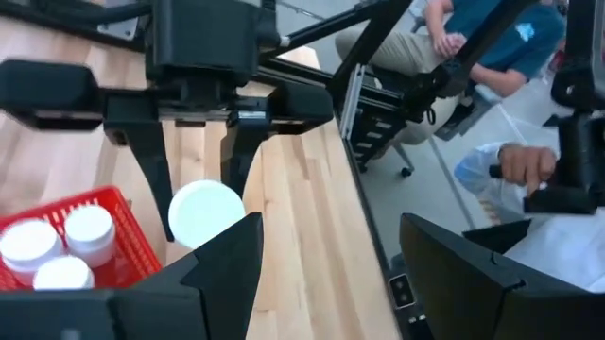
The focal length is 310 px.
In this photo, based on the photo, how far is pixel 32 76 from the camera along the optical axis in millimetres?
145

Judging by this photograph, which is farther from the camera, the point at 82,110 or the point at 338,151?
the point at 338,151

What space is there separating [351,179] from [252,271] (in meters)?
0.50

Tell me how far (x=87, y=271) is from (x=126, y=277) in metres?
0.08

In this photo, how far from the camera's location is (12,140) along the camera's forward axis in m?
0.35

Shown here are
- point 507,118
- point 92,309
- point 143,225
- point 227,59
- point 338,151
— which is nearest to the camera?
point 92,309

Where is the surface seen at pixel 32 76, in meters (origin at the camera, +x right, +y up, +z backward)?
(-0.131, 0.046, -0.145)

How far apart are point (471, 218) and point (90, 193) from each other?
92.71 inches

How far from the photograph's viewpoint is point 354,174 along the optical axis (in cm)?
59.0

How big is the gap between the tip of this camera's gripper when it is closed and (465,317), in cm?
5.0

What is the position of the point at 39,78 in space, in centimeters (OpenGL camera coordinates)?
(-12.8, 4.5, -14.6)

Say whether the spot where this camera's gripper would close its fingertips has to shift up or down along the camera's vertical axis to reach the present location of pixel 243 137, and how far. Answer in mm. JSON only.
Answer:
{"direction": "up", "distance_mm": 42}

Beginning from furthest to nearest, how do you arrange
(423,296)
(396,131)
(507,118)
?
(507,118) > (396,131) > (423,296)

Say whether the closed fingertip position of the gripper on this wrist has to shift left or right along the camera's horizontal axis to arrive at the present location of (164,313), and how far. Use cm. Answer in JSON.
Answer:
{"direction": "left", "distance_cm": 3.1}

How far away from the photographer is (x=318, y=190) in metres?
0.53

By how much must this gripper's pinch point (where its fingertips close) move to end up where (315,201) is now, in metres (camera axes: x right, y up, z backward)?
(0.006, -0.029, -0.399)

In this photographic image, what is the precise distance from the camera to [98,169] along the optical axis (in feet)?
1.24

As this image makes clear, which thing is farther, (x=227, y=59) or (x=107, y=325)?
(x=227, y=59)

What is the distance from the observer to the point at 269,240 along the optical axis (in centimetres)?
43.2

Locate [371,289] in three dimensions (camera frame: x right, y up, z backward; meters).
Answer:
(0.101, -0.177, -0.464)

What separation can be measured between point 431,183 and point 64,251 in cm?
222.4

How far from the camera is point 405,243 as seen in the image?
102 millimetres

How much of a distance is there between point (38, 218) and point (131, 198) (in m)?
0.10

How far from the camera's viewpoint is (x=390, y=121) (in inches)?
30.60

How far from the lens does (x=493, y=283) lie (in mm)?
61

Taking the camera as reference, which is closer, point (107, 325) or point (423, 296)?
point (107, 325)

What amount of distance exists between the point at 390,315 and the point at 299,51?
0.59 metres
